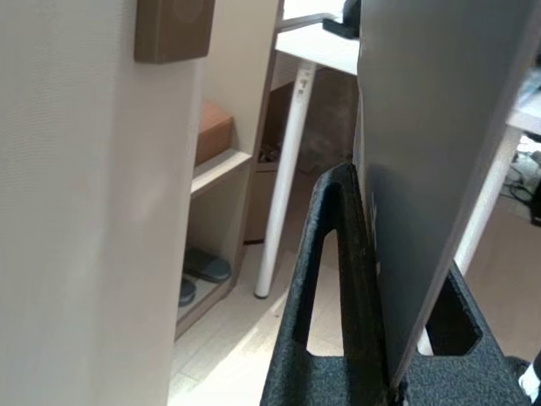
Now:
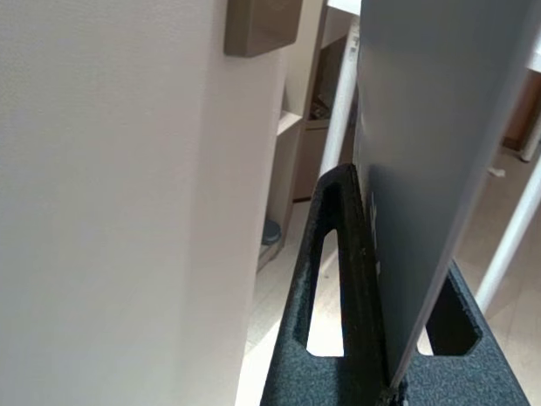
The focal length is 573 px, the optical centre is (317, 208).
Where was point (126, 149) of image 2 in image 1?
[32, 141]
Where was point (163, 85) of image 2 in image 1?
[70, 82]
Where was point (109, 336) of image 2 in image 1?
[16, 333]
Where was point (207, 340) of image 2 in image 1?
[128, 353]
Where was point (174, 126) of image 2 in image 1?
[84, 124]
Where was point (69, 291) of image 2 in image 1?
out of view
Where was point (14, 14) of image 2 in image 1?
out of view
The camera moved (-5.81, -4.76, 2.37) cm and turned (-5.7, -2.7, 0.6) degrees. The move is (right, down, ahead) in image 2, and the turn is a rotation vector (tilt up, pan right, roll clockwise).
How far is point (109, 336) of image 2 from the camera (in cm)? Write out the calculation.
In image 1: (16, 333)
Lens distortion: small
With the camera's turn undone = (16, 333) rotated by (5.7, 2.7, -0.6) degrees = (55, 275)
Disparity in y = 275 - 336 = -61 px
Pixels from centre = 275 - 208 = 67 px
Depth = (focal length · move down - pixels from centre · move ahead) / disparity = (573 · (-4.76) - 67 · 2.37) / (-61) = (-2727.48 - 158.79) / (-61) = -2886.27 / (-61) = 47.3 cm
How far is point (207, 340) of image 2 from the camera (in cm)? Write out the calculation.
In image 1: (128, 353)
Lens distortion: small
With the camera's turn undone = (128, 353) rotated by (5.7, 2.7, -0.6) degrees = (162, 294)
Disparity in y = 294 - 340 = -46 px
Pixels from centre = 294 - 208 = 86 px
Depth = (focal length · move down - pixels from centre · move ahead) / disparity = (573 · (-4.76) - 86 · 2.37) / (-46) = (-2727.48 - 203.82) / (-46) = -2931.3 / (-46) = 63.7 cm
